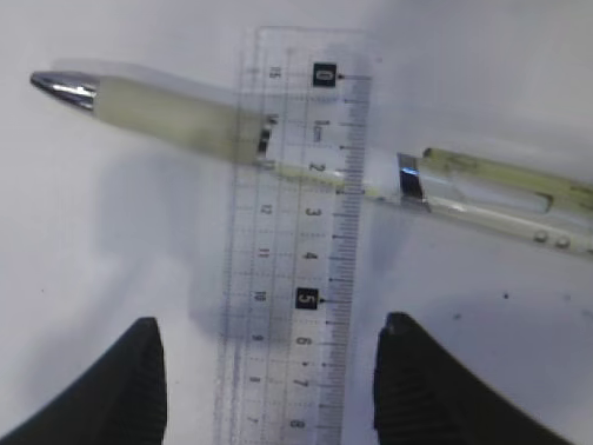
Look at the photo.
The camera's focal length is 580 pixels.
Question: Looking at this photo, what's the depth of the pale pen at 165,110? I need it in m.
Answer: 0.130 m.

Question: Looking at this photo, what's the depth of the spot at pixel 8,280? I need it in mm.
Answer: 144 mm.

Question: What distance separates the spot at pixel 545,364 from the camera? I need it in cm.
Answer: 14.8 cm.

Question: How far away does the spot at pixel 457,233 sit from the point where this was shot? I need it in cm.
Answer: 14.3 cm.

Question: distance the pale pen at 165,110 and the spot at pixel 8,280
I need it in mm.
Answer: 61 mm.

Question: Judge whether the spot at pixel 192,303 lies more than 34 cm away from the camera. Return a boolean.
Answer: False

